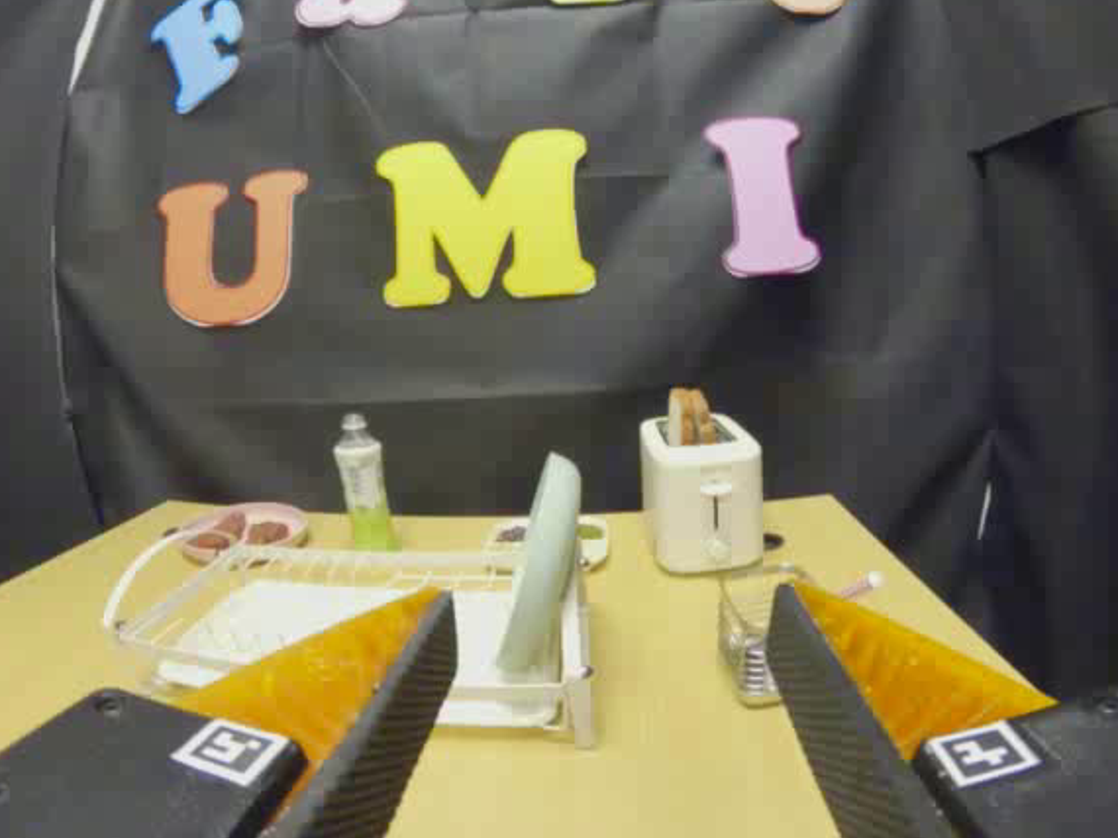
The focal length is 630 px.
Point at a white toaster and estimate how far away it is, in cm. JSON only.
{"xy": [701, 493], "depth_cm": 67.2}
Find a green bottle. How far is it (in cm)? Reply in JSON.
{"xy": [363, 487], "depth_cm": 74.4}
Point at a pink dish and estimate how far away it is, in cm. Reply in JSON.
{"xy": [240, 530], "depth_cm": 76.0}
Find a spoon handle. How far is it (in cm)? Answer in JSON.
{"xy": [877, 579], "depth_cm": 58.1}
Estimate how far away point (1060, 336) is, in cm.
81.2
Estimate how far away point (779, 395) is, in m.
1.03
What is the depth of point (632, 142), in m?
1.01
